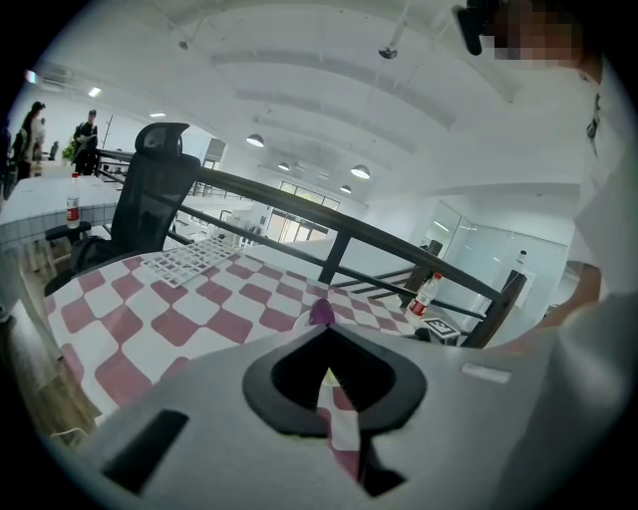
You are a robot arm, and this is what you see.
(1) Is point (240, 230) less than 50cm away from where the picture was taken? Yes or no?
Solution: No
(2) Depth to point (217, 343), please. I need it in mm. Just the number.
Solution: 227
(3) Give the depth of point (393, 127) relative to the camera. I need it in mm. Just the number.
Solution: 2742
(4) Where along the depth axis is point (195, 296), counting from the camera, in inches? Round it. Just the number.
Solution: 12
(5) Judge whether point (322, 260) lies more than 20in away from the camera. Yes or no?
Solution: Yes
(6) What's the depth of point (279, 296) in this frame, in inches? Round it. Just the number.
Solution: 17
